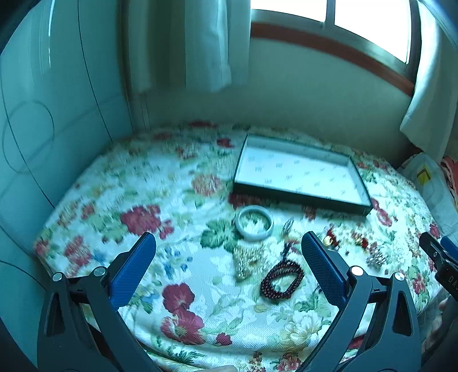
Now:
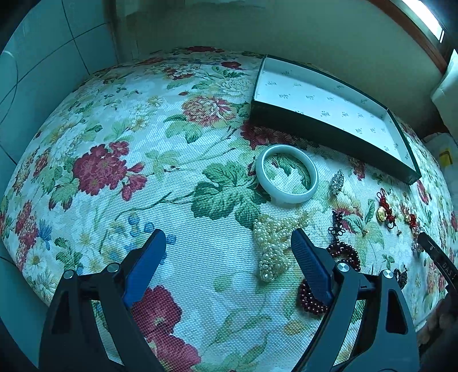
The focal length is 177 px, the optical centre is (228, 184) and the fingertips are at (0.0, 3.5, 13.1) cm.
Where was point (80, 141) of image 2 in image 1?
[121, 200]
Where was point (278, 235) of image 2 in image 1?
[246, 255]
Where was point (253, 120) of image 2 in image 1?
[235, 191]
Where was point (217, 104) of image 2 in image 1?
[213, 180]
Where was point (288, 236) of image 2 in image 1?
[253, 255]
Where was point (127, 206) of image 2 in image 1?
[163, 242]
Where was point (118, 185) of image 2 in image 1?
[156, 230]
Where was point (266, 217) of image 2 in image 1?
[240, 246]
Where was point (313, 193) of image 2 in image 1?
[271, 233]
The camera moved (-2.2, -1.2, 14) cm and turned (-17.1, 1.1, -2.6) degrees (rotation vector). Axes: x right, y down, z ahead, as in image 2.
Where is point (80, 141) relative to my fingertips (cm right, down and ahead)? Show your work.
Match in image 1: (121, 200)
Lens distortion: too large to triangulate
Estimated depth ≈ 18.2 cm
Right of the camera ≈ -21.6 cm
Down from the camera ≈ -6.3 cm
Offset = (right, down, depth) − fingertips = (-21.6, -6.3, 18.2) − (0.0, 3.5, 13.1) = (-21.6, -9.8, 5.1) cm
Between the fingers? no
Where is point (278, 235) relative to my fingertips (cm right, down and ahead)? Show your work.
Match in image 1: (246, 255)
Lens distortion: small
With the camera's turn undone = (246, 255) rotated by (17.1, -1.1, 2.6) degrees = (240, 199)
Disparity in x = 240 − 278 = -38 px
Pixels from centre = 240 − 228 = 12 px
Depth = (focal length × move right − pixels from centre × move ahead) ÷ disparity = (177 × (-2.2) − 12 × 14) ÷ (-38) = (-389.4 − 168) ÷ (-38) = -557.4 ÷ (-38) = 14.7 cm
Right of the camera ≈ 4.3 cm
Down from the camera ≈ 4.4 cm
Offset = (right, down, depth) − fingertips = (4.3, 4.4, 14.7) − (0.0, 3.5, 13.1) = (4.3, 0.9, 1.6) cm
Between the fingers? maybe
